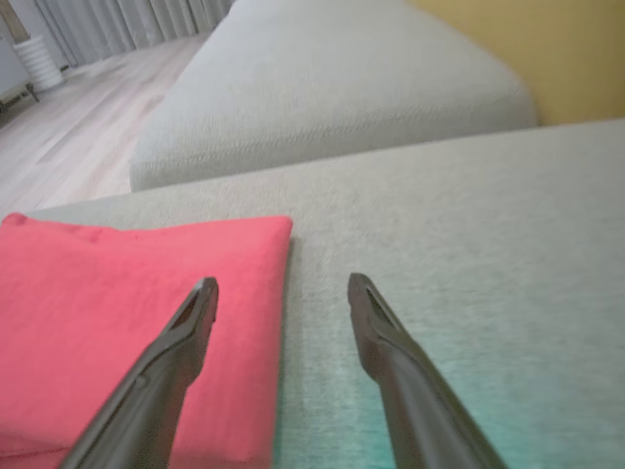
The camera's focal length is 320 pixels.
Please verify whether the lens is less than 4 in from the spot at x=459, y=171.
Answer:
nope
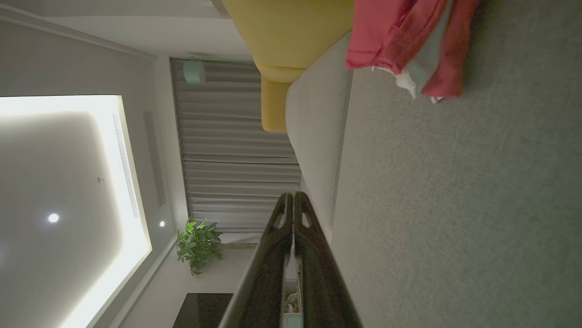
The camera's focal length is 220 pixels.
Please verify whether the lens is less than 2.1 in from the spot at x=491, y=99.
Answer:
nope
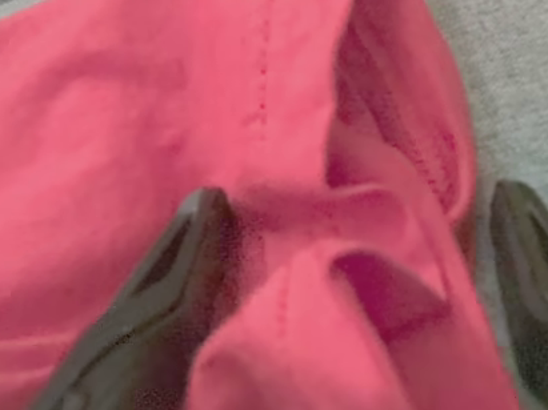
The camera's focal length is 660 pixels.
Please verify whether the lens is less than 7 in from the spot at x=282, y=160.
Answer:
yep
